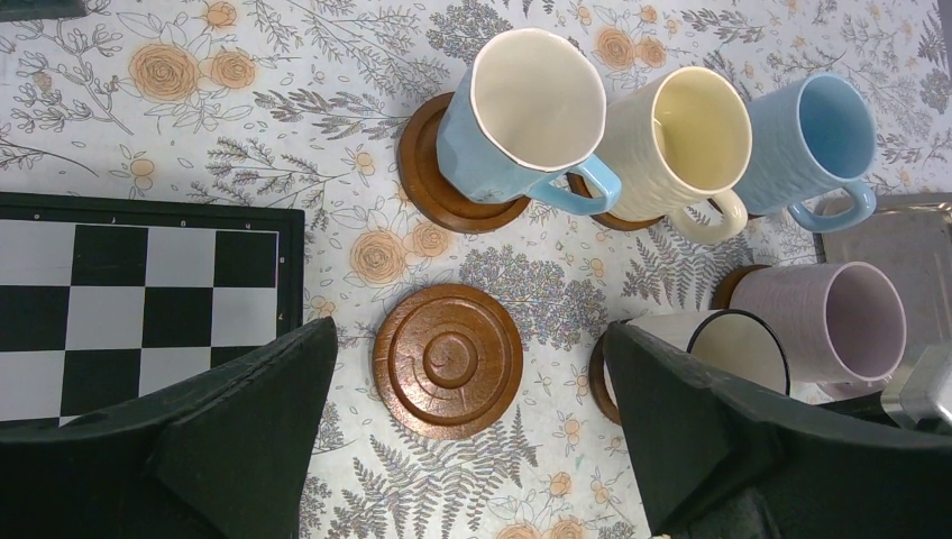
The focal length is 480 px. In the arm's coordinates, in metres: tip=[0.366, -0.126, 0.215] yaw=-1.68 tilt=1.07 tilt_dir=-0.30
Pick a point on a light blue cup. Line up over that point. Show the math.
Light blue cup: pixel (523, 118)
Spot straight below the gripper: (379, 344)
Error right in the picture ≈ 0.085 m
Error up in the picture ≈ 0.154 m
Picture right, in the arm's axes = (cos(yaw), sin(yaw)) = (cos(-1.68), sin(-1.68)) = (-0.109, -0.994)
Picture up, in the arm's axes = (-sin(yaw), cos(yaw)) = (0.994, -0.109)
Move = error right × picture right + error up × picture up = 0.085 × (-0.109, -0.994) + 0.154 × (0.994, -0.109) = (0.144, -0.101) m
Goal = tip + move = (0.366, -0.126) + (0.144, -0.101) = (0.510, -0.227) m
Distance to move = √(0.144² + (-0.101)²) = 0.176 m
Already lined up (within 0.02 m)? 0.176 ≥ 0.02, so no
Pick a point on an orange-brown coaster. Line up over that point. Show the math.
Orange-brown coaster: pixel (447, 347)
Spot straight below the gripper: (379, 344)
Error right in the picture ≈ 0.048 m
Error up in the picture ≈ -0.002 m
Picture right, in the arm's axes = (cos(yaw), sin(yaw)) = (cos(-1.68), sin(-1.68)) = (-0.109, -0.994)
Picture up, in the arm's axes = (-sin(yaw), cos(yaw)) = (0.994, -0.109)
Move = error right × picture right + error up × picture up = 0.048 × (-0.109, -0.994) + (-0.002) × (0.994, -0.109) = (-0.007, -0.047) m
Goal = tip + move = (0.366, -0.126) + (-0.007, -0.047) = (0.359, -0.173) m
Distance to move = √((-0.007)² + (-0.047)²) = 0.048 m
Already lined up (within 0.02 m)? 0.048 ≥ 0.02, so no
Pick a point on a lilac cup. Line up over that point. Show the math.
Lilac cup: pixel (854, 330)
Spot straight below the gripper: (379, 344)
Error right in the picture ≈ 0.380 m
Error up in the picture ≈ 0.013 m
Picture right, in the arm's axes = (cos(yaw), sin(yaw)) = (cos(-1.68), sin(-1.68)) = (-0.109, -0.994)
Picture up, in the arm's axes = (-sin(yaw), cos(yaw)) = (0.994, -0.109)
Move = error right × picture right + error up × picture up = 0.380 × (-0.109, -0.994) + 0.013 × (0.994, -0.109) = (-0.028, -0.379) m
Goal = tip + move = (0.366, -0.126) + (-0.028, -0.379) = (0.338, -0.505) m
Distance to move = √((-0.028)² + (-0.379)²) = 0.380 m
Already lined up (within 0.02 m)? 0.380 ≥ 0.02, so no
